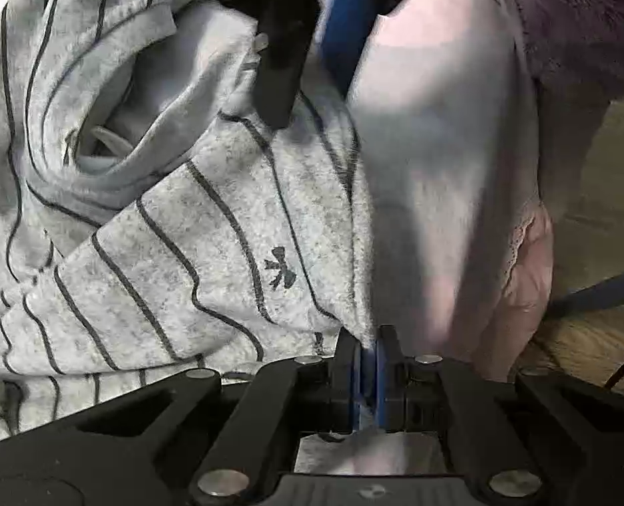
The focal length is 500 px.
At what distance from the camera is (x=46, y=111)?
0.655 feet

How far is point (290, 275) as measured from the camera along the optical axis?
0.616ft

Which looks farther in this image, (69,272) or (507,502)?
(69,272)

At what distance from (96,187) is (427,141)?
14.7cm

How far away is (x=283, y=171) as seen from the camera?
0.183m

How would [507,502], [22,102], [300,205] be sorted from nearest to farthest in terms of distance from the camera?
[507,502]
[300,205]
[22,102]

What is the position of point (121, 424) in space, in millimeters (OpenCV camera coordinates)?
(-38, 34, 89)

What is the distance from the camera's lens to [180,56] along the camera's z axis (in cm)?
24.3

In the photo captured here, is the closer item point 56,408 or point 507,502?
point 507,502

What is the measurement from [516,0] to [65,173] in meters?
0.244

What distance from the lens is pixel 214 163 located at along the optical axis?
0.188 metres

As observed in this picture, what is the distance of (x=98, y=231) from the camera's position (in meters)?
0.194

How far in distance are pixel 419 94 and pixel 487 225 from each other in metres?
0.068

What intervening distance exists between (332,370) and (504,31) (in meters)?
0.200

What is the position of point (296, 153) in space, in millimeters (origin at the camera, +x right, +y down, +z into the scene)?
(-6, -36, 180)

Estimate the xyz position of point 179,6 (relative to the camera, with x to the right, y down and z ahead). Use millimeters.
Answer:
(-79, -137, 249)

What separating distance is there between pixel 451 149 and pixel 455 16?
80 millimetres

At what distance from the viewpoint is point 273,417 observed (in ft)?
0.291

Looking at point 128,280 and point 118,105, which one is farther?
point 118,105

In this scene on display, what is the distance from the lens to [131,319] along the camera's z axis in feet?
0.640

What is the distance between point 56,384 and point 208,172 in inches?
4.91

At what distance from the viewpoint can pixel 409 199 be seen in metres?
0.204

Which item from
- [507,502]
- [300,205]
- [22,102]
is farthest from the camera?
[22,102]
